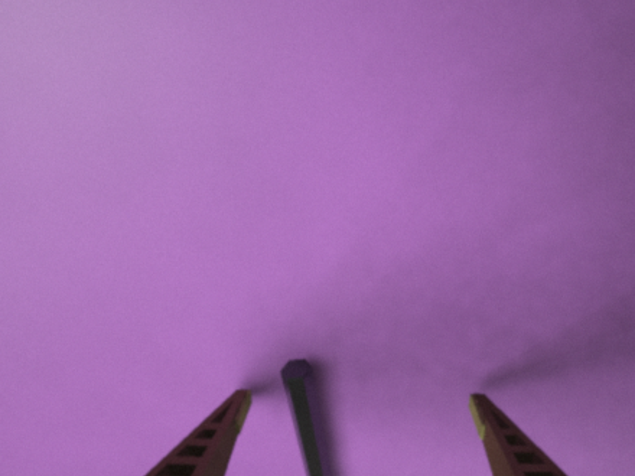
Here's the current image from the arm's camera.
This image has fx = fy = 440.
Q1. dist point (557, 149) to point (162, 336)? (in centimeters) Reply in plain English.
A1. The vector from point (557, 149) to point (162, 336) has a length of 10.6 cm.

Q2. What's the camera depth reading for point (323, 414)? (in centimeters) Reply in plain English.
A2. The z-distance from the camera to point (323, 414) is 13.5 cm.

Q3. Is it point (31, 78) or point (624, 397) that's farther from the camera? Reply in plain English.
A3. Looking at point (31, 78) and point (624, 397), the one further back is point (624, 397).

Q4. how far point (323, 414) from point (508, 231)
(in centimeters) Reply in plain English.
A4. As the crow flies, point (323, 414) to point (508, 231) is 8.0 cm.

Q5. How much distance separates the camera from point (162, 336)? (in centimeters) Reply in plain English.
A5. Point (162, 336) appears at a camera distance of 11.9 cm.

